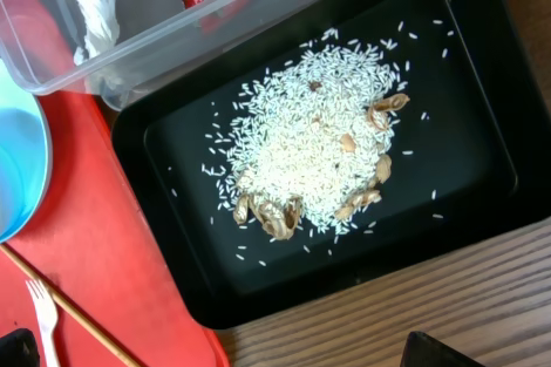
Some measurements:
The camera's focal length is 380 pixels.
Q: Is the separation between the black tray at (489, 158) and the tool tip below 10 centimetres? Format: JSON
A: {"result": false}
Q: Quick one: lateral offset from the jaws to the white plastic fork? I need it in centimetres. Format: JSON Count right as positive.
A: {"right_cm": -17.1}
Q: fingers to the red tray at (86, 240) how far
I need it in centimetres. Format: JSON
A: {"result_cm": 28.6}
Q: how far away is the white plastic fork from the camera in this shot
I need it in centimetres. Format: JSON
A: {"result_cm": 36.6}
